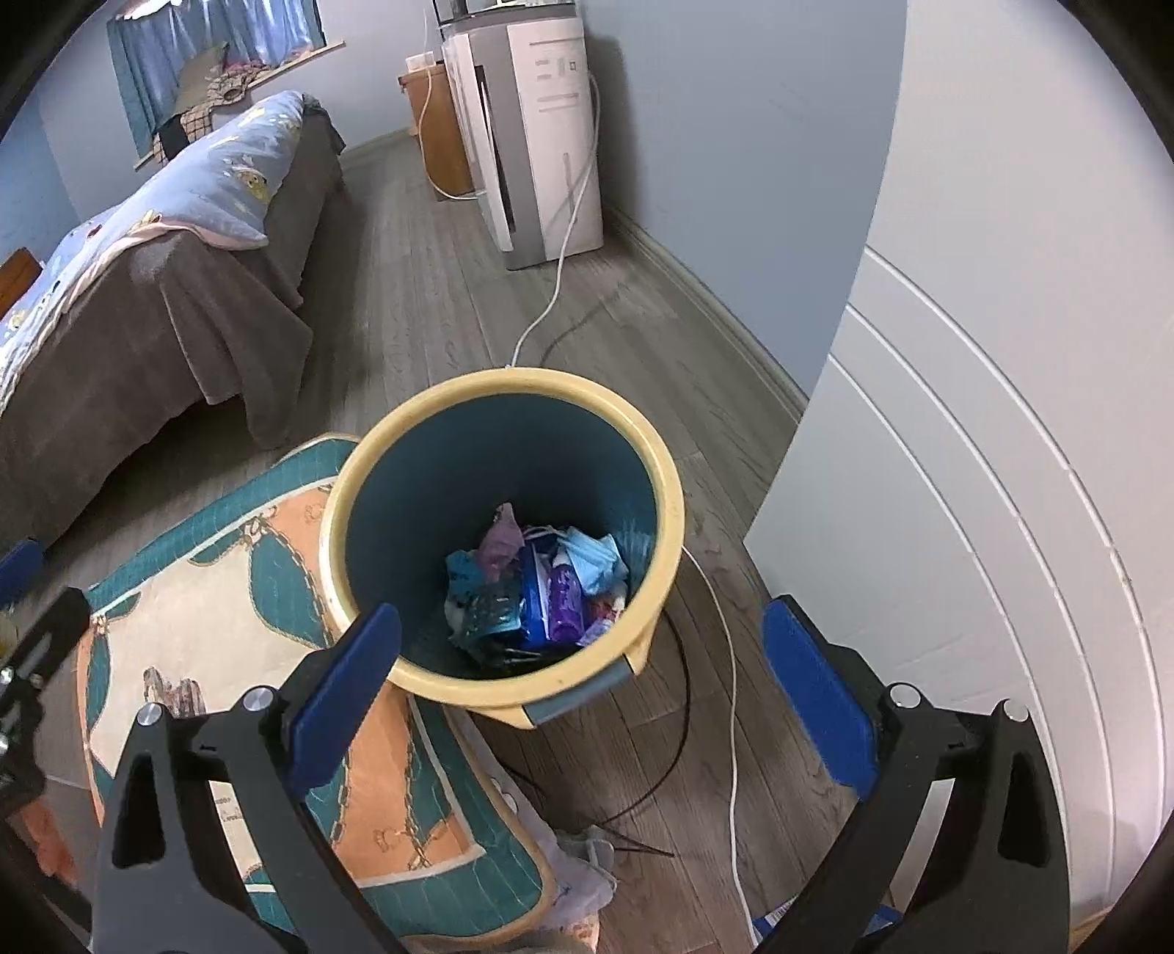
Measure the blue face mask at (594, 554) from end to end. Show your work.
Actual size ≈ 5.9 cm
Edge pixels: (586, 535), (609, 589)
Size in the image = sqrt((609 - 586)^2 + (589 - 535)^2) = 59 px
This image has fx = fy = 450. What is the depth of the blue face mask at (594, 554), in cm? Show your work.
Distance = focal length * actual size / size in the image = 450 * 5.9 / 59 = 45.0 cm
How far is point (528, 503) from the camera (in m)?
0.495
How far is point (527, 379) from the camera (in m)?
0.363
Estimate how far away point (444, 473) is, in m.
0.408
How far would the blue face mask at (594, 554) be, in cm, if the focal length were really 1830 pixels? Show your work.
Distance = focal length * actual size / size in the image = 1830 * 5.9 / 59 = 183.0 cm
